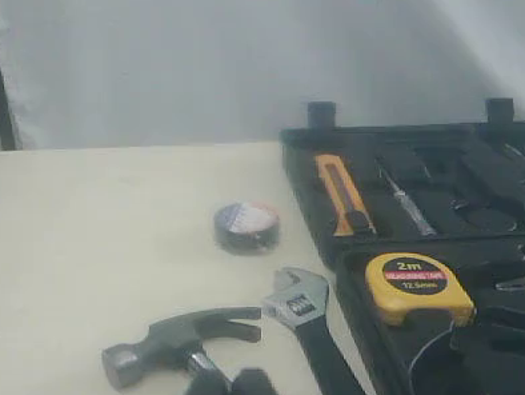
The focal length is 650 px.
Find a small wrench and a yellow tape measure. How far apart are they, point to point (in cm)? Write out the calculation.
Small wrench: at (296, 303), depth: about 43.5 cm
Yellow tape measure: at (405, 283), depth: about 40.4 cm
Difference across the image: about 6.6 cm
Depth difference = 43.5 - 40.4 = 3.1 cm
Total distance = sqrt(difference across the image^2 + depth difference^2) = sqrt(6.6^2 + 3.1^2) = 7.3 cm
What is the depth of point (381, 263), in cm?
42.0
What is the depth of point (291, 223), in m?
0.55
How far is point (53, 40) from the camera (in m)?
0.92
